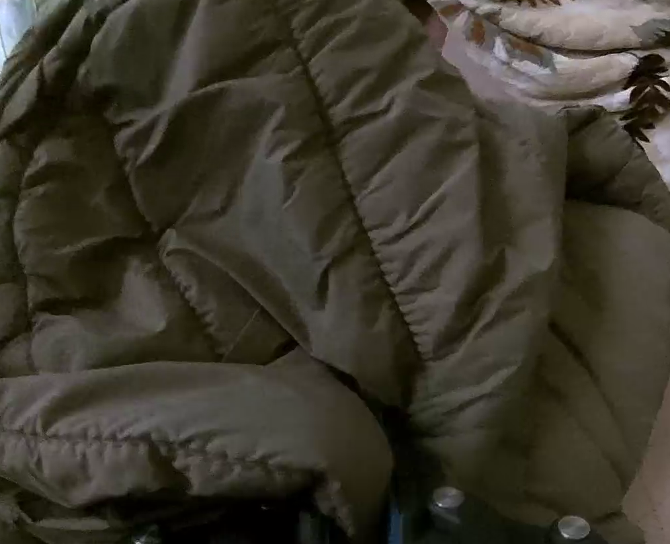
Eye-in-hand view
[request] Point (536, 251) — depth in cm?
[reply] 10.2 cm
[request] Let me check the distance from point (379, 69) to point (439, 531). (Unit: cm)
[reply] 11.2 cm
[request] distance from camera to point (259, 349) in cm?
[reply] 10.7 cm
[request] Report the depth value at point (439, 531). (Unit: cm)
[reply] 6.6 cm
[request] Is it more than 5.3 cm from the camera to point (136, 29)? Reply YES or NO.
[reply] YES
